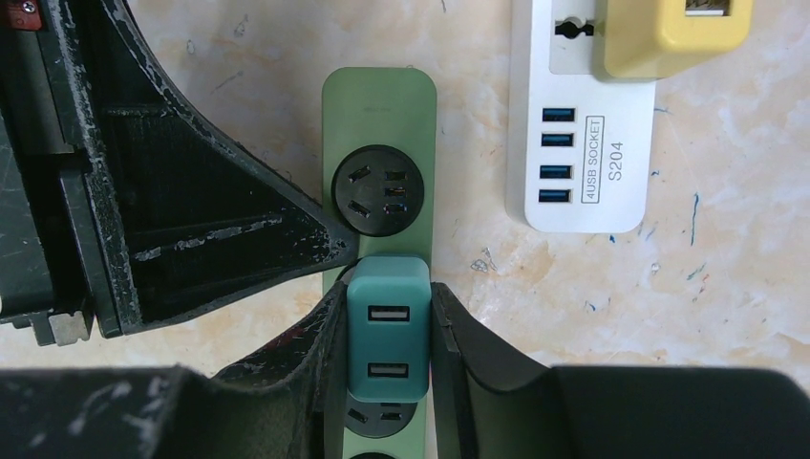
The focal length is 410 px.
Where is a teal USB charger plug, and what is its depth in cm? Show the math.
Position in the image: (387, 338)
Edge pixels: (388, 256), (388, 402)
Span in pixels = 402 - 256 = 146 px
Actual span ≈ 4.6 cm
Distance = focal length * actual span / span in pixels = 410 * 4.6 / 146 = 12.9 cm
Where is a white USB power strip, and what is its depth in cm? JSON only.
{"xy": [580, 163], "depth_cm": 16.0}
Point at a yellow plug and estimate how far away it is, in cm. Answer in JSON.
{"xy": [669, 32], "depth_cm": 11.1}
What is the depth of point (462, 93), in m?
0.19
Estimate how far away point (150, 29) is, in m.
0.18
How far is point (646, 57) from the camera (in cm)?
12.1
